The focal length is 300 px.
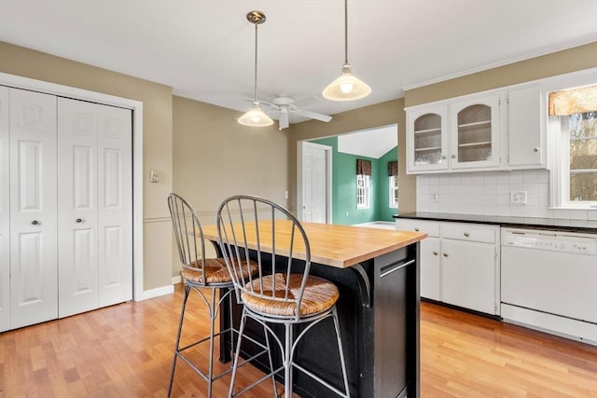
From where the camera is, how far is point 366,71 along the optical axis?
3.05 m

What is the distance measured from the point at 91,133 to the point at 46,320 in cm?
177

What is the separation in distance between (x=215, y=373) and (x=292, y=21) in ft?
8.22

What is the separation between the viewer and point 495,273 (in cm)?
261

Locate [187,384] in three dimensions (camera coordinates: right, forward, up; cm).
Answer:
(-67, 181, -113)

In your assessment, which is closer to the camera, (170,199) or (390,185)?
(170,199)

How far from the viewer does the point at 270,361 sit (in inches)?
68.7

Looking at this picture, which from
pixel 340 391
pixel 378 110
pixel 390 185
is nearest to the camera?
pixel 340 391

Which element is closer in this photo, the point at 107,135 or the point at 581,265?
the point at 581,265

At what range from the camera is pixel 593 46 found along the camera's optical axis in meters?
2.46

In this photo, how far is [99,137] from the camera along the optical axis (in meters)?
2.96

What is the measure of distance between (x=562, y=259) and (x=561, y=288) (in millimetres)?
230

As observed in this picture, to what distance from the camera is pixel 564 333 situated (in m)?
2.31

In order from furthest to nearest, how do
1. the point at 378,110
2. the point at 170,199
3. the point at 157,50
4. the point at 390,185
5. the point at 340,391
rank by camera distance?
1. the point at 390,185
2. the point at 378,110
3. the point at 157,50
4. the point at 170,199
5. the point at 340,391

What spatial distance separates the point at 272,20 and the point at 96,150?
7.02 ft

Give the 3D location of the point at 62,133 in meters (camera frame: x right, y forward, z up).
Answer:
(-2.18, 2.74, 0.60)

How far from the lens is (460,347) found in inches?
87.0

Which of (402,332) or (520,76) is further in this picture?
(520,76)

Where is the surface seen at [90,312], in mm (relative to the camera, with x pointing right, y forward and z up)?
(-2030, 2900, -1113)

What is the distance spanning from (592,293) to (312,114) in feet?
10.0

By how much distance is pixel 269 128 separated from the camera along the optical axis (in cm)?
503

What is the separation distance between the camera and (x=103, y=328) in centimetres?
255

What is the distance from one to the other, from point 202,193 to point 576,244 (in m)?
3.91
